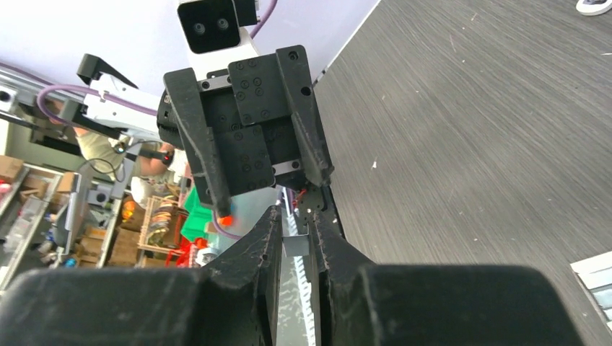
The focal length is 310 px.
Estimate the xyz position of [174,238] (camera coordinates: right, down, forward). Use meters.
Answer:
(-1.442, 0.692, 3.507)

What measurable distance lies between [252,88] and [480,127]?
0.283 m

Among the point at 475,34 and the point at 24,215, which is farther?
the point at 24,215

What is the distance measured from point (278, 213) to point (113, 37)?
73.2 cm

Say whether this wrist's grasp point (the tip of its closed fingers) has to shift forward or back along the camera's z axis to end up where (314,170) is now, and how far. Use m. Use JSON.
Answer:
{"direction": "forward", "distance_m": 0.036}

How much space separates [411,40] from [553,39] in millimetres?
219

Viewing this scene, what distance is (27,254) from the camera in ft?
10.299

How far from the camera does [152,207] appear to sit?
3583 mm

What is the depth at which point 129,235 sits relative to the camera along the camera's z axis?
11.765 ft

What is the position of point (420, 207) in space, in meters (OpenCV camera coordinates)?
(0.153, 0.040, 0.403)

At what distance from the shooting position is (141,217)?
371.2cm

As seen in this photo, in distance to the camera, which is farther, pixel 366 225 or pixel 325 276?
pixel 366 225

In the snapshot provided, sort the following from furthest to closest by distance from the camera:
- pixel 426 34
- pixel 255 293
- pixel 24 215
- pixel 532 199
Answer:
pixel 24 215, pixel 426 34, pixel 532 199, pixel 255 293

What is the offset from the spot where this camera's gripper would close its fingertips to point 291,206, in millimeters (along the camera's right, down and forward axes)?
(-19, 45, 513)

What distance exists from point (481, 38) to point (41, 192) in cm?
440.9

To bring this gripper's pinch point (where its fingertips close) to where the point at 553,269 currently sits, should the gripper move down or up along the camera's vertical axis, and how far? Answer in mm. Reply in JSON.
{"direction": "down", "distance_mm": 64}

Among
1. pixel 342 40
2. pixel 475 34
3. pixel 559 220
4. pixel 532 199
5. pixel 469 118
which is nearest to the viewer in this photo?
pixel 559 220

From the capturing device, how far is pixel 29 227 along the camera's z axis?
3232mm

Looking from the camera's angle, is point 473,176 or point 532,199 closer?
point 532,199

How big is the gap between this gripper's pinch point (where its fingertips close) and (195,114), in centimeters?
11.0

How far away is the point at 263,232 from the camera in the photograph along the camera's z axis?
10.7 cm

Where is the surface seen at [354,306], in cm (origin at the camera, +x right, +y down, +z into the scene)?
(0.7, 1.7, 4.2)

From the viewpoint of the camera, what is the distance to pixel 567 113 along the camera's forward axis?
0.986 feet

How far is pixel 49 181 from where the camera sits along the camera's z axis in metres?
3.555

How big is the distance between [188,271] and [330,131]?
60.9 cm

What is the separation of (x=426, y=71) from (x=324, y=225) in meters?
0.434

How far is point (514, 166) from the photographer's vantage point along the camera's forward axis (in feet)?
1.068
